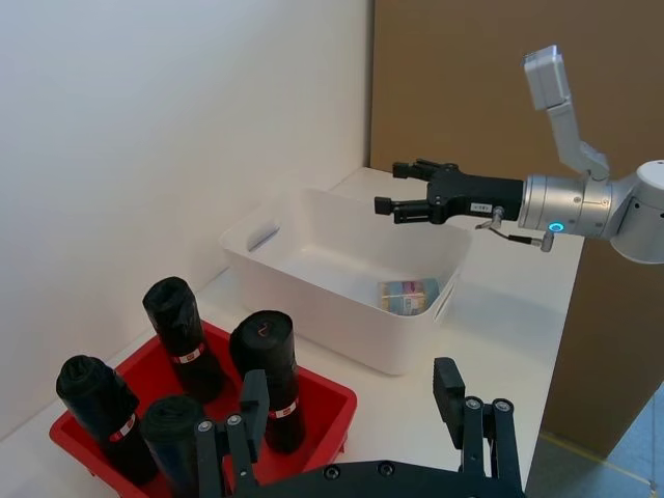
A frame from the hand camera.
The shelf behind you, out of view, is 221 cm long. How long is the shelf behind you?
221 cm
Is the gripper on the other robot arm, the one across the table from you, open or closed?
The other arm's gripper is open.
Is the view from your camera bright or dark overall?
Bright overall
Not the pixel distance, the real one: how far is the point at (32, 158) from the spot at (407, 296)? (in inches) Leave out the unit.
17.1
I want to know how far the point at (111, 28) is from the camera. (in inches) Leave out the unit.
16.5
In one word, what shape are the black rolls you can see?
Cylindrical
